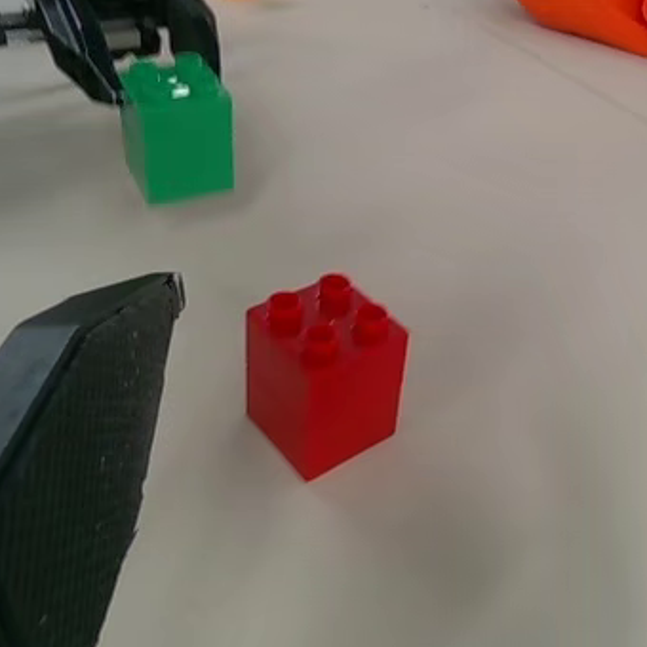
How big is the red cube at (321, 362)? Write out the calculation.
Actual size ≈ 5.0 cm
Opposite edges: (281, 292), (370, 447)
Size in pixels = √((370 - 281)² + (447 - 292)²) = 179 px
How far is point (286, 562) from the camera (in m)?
0.17
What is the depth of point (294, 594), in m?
0.17
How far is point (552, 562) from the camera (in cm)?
18.1
